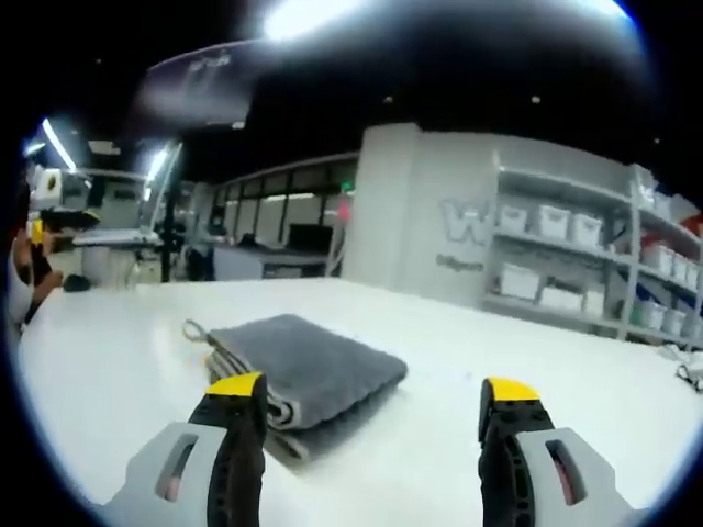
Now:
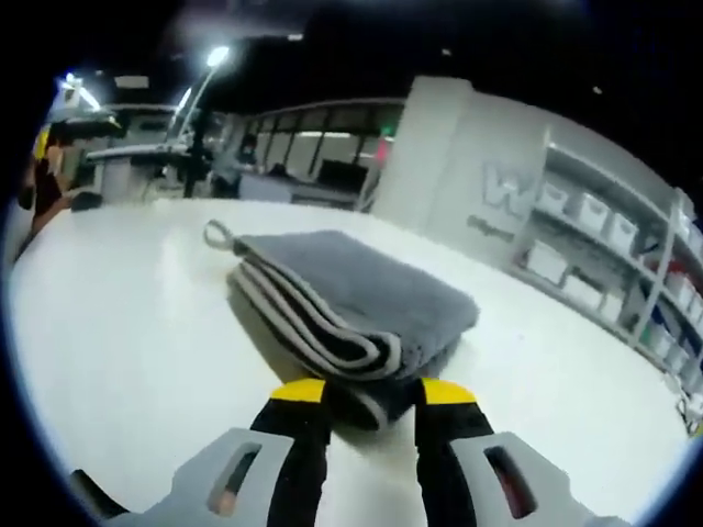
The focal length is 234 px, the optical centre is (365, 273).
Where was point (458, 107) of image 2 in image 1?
[409, 151]
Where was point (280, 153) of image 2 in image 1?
[249, 220]
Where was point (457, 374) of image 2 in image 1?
[387, 420]
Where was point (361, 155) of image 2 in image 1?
[326, 213]
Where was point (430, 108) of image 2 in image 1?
[382, 157]
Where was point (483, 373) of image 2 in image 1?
[414, 416]
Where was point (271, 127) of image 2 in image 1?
[238, 195]
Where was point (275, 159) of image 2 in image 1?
[244, 228]
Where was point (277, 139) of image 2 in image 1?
[244, 207]
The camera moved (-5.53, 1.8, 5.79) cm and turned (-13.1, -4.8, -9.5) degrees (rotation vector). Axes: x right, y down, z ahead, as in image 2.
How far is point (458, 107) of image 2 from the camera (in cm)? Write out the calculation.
In image 1: (409, 151)
Lens distortion: too large to triangulate
Estimated depth: about 198.9 cm
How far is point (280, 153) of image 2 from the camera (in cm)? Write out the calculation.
In image 1: (249, 220)
Lens distortion: too large to triangulate
Estimated depth: about 439.0 cm
